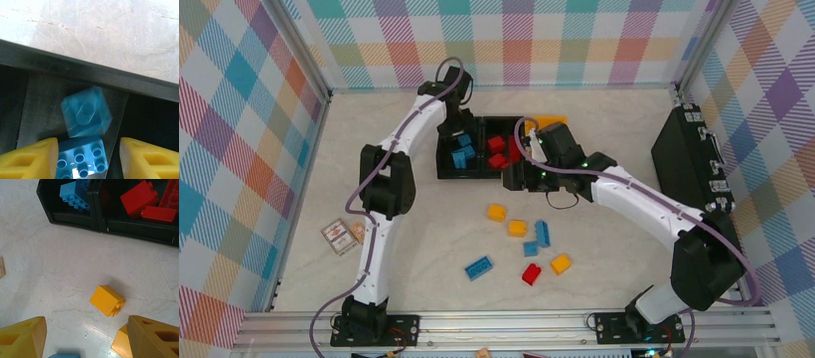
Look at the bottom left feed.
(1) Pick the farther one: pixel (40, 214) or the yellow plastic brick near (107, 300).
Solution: Pixel (40, 214) is further.
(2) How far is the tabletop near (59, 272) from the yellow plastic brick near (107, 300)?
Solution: They're about 137 mm apart.
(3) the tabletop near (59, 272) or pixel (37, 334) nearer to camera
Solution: It's pixel (37, 334).
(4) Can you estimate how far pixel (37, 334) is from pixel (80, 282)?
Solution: It's about 208 mm.
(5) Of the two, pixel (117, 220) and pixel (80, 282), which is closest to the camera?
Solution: Pretty sure it's pixel (117, 220).
